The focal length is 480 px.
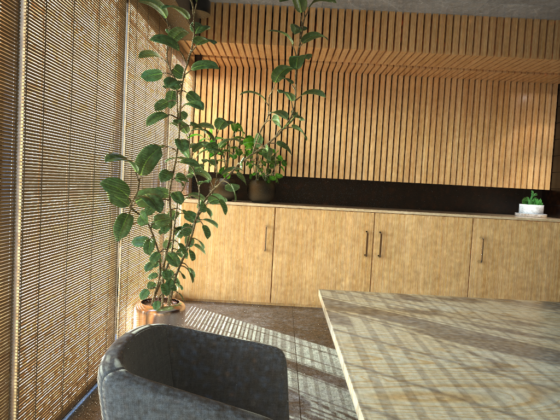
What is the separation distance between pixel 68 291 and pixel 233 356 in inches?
56.2

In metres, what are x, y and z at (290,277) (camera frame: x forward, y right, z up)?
(6.05, 0.13, -0.84)

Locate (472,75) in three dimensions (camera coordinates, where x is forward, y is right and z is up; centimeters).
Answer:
(629, 250, 174)

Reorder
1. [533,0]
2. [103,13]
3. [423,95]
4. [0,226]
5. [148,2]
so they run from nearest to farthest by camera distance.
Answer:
[0,226] → [103,13] → [148,2] → [533,0] → [423,95]

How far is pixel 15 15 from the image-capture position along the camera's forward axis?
7.24 feet

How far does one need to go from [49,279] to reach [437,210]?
5.38 m

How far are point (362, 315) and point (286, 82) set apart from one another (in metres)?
4.80

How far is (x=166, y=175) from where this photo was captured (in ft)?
12.0

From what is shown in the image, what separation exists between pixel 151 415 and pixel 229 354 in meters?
0.61

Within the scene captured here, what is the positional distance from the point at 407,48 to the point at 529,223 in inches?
104

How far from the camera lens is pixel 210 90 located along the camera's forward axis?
6.54 metres

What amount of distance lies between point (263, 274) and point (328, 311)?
12.5 ft

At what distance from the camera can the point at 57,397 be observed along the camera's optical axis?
9.34 ft

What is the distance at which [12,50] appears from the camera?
2.20m

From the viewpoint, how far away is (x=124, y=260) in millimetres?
3970

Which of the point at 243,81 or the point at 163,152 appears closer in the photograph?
the point at 163,152

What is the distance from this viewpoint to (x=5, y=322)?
2273 mm

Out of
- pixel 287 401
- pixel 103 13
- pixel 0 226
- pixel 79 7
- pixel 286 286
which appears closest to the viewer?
pixel 287 401

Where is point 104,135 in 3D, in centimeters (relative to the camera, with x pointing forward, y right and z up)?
(338, -122, 52)

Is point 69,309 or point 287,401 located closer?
point 287,401

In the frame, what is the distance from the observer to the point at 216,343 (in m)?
2.01

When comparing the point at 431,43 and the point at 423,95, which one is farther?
the point at 423,95

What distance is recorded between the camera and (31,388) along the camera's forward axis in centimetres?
256
